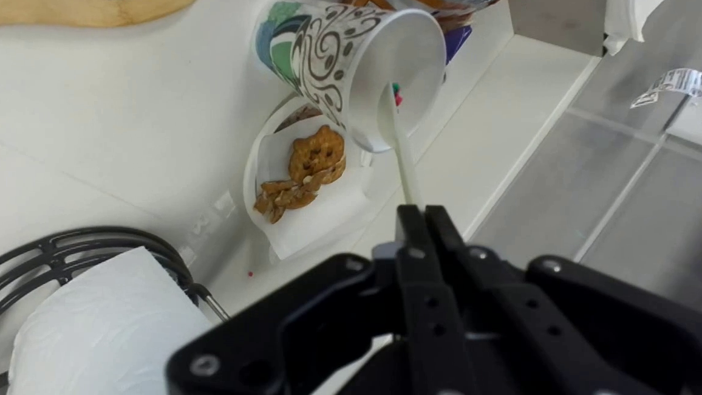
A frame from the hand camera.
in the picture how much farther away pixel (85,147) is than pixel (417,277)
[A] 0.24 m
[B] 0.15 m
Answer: B
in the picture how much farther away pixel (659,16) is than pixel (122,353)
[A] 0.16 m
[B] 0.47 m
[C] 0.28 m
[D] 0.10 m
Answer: C
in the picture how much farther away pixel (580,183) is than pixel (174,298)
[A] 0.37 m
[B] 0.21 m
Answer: B
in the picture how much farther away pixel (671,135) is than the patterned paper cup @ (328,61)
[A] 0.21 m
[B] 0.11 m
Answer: A
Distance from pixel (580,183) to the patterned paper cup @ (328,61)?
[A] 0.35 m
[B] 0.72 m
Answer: A
